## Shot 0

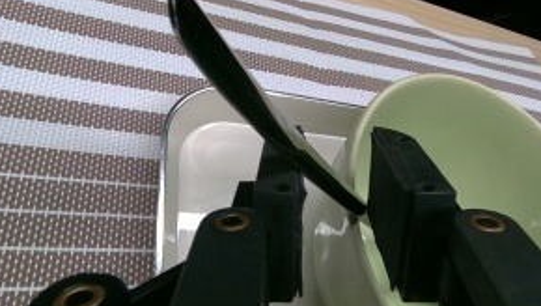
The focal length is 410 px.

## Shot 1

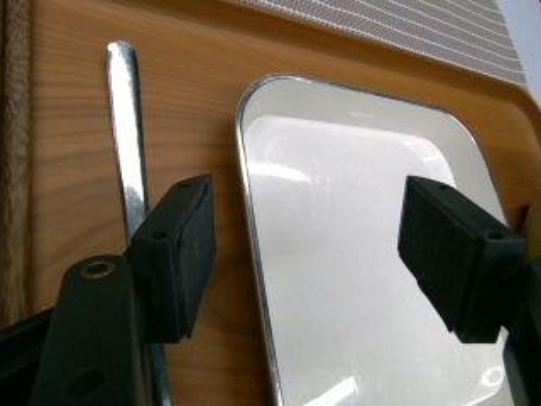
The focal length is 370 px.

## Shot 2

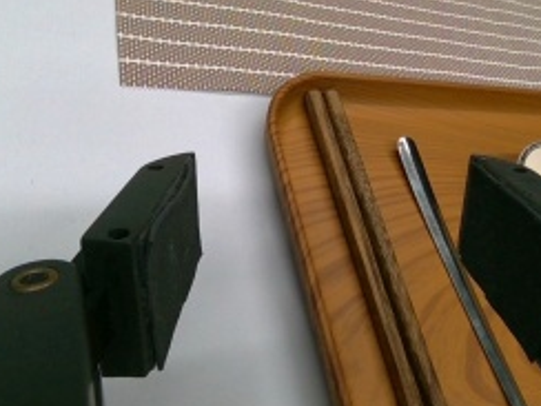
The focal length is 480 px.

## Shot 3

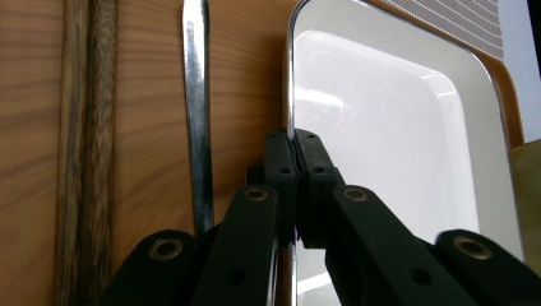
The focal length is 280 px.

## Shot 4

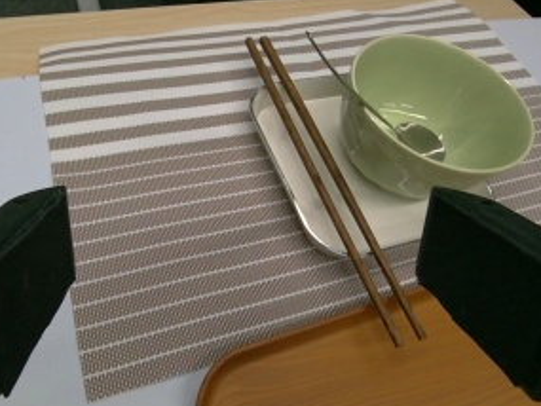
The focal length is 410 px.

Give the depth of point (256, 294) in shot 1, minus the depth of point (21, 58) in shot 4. -19 cm
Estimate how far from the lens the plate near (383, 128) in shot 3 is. 16 cm
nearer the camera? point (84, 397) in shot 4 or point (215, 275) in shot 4 Point (84, 397) in shot 4
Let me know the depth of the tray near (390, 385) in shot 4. 24 cm
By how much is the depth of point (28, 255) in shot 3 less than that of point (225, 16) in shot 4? 34 cm
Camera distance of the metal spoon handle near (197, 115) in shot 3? 10 cm
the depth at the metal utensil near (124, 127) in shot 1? 13 cm
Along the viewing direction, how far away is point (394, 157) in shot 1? 19 cm
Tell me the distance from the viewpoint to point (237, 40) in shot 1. 16 cm
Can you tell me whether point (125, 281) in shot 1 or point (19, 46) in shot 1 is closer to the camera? Point (125, 281) in shot 1
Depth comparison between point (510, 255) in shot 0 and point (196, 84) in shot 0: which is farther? Point (196, 84) in shot 0
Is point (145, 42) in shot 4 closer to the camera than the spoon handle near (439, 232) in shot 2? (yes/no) No
